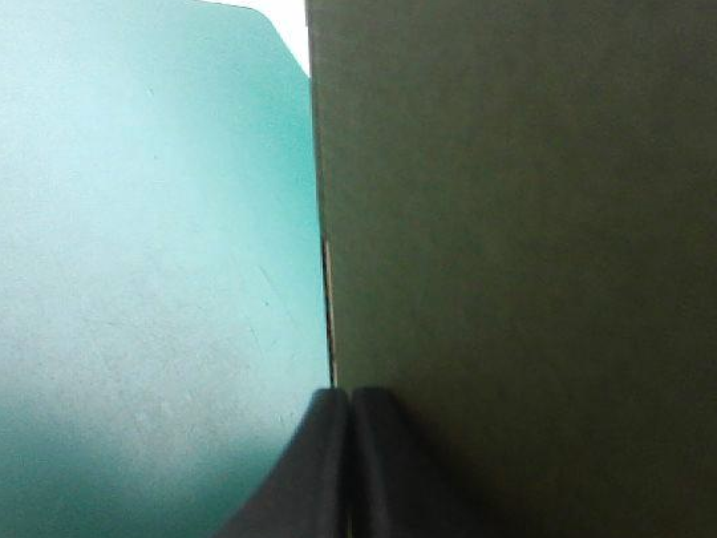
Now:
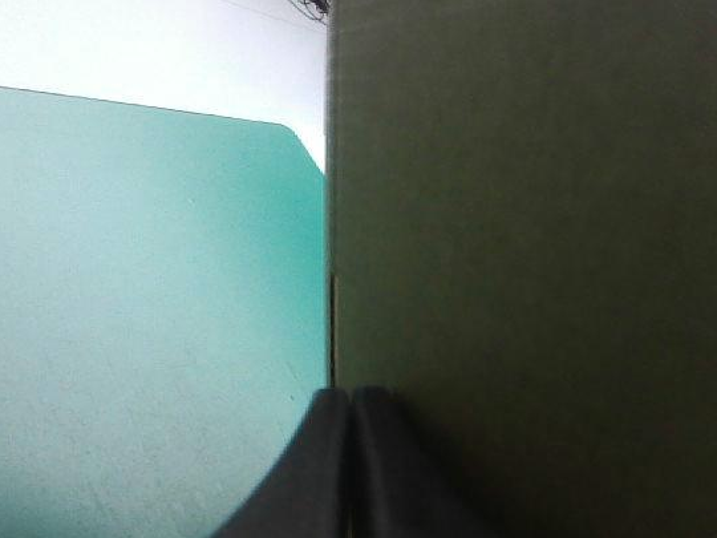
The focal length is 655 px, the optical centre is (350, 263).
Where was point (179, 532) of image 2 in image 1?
[144, 442]
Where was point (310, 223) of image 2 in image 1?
[286, 120]
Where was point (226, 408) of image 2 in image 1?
[194, 316]
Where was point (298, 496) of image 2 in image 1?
on the gripper
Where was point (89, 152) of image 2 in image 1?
[31, 36]
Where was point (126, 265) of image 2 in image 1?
[78, 163]
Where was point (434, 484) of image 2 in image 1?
on the gripper
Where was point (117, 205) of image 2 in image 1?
[65, 96]
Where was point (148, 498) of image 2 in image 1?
[108, 410]
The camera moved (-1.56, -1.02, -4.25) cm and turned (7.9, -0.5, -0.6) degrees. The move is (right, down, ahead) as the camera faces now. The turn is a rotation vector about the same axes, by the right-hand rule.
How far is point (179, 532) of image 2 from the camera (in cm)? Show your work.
Match in image 1: (144, 442)
Lens distortion: small
With the camera's turn undone = (144, 442) rotated by (-7.9, 0.5, 0.6) degrees = (138, 541)
Parallax in x = 138 − 179 = -41 px
Pixels from centre = 138 − 350 = -212 px
Depth = (focal length × move right − pixels from centre × move ahead) ÷ parallax = (655 × (-1.56) − (-212) × (-4.25)) ÷ (-41) = (-1021.8 − 901) ÷ (-41) = -1922.8 ÷ (-41) = 46.9 cm
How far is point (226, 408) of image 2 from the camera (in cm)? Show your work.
Match in image 1: (194, 316)
Lens distortion: small
With the camera's turn undone = (194, 316) rotated by (-7.9, 0.5, 0.6) degrees = (196, 407)
Parallax in x = 196 − 226 = -30 px
Pixels from centre = 196 − 350 = -154 px
Depth = (focal length × move right − pixels from centre × move ahead) ÷ parallax = (655 × (-1.56) − (-154) × (-4.25)) ÷ (-30) = (-1021.8 − 654.5) ÷ (-30) = -1676.3 ÷ (-30) = 55.9 cm
